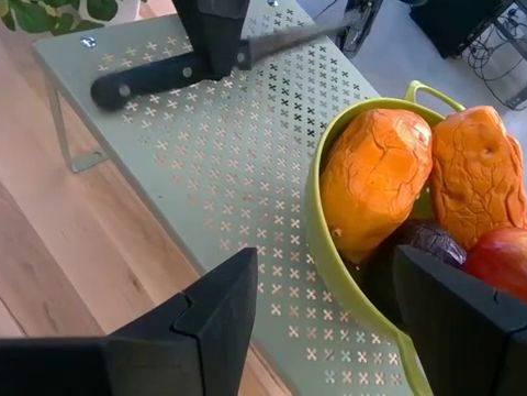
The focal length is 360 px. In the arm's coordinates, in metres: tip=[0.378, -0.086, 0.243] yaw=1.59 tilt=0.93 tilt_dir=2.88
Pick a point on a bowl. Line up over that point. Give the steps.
Bowl: at (336, 275)
Where the gripper would land: (250, 321)
Offset right in the image ≈ 0.024 m
Offset up in the image ≈ 0.012 m
Image right, in the arm's axes = (cos(yaw), sin(yaw)) = (cos(1.59), sin(1.59)) = (-0.019, 1.000)
Image up, in the arm's axes = (-sin(yaw), cos(yaw)) = (-1.000, -0.019)
Move = offset right · image right + offset up · image up = 0.024 · (-0.019, 1.000) + 0.012 · (-1.000, -0.019) = (-0.012, 0.024) m
New position = tip + move = (0.378, -0.086) + (-0.012, 0.024) = (0.366, -0.062) m
Length of the move = √((-0.012)² + 0.024²) = 0.027 m
Already lined up (within 0.02 m)? 0.027 ≥ 0.02, so no
